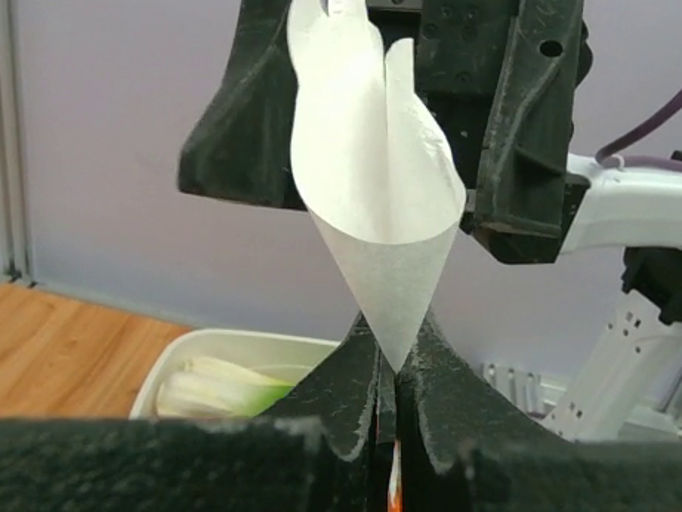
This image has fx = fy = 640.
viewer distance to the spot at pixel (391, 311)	112 mm
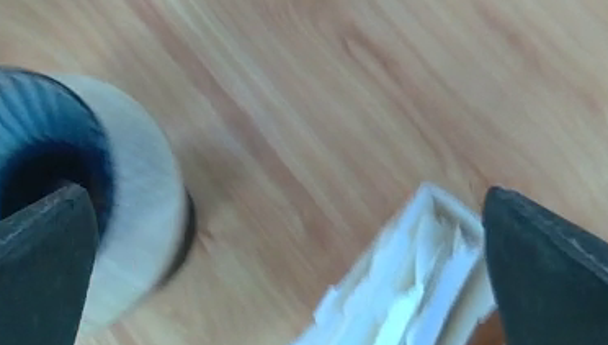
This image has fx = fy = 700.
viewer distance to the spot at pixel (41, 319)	88 mm
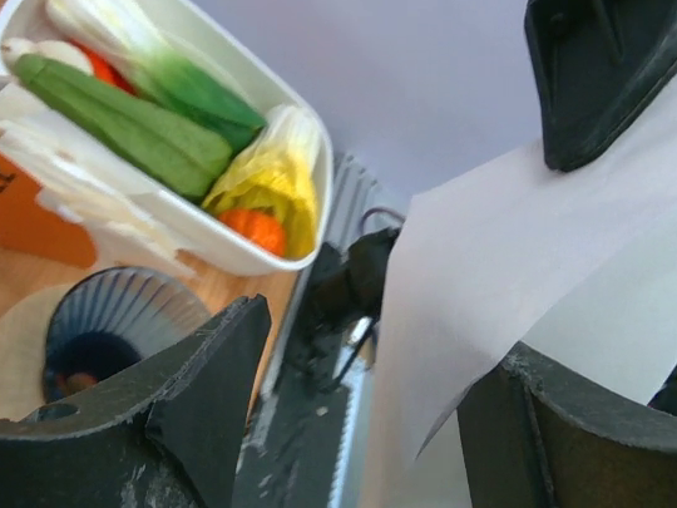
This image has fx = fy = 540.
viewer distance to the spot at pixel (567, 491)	66 mm
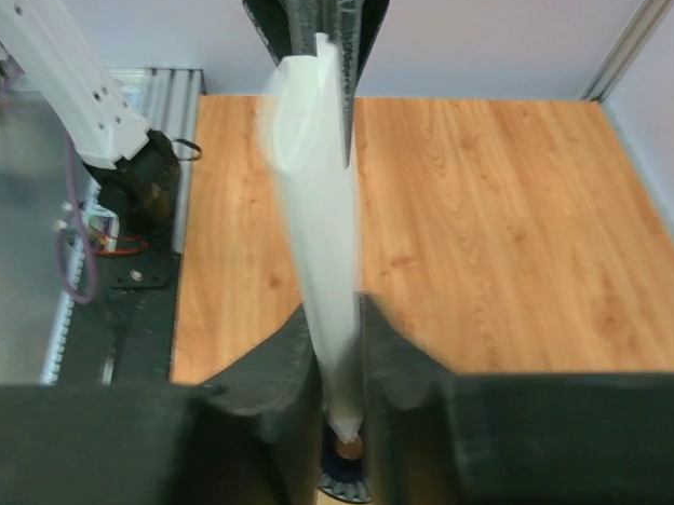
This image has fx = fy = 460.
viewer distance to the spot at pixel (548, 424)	32 mm
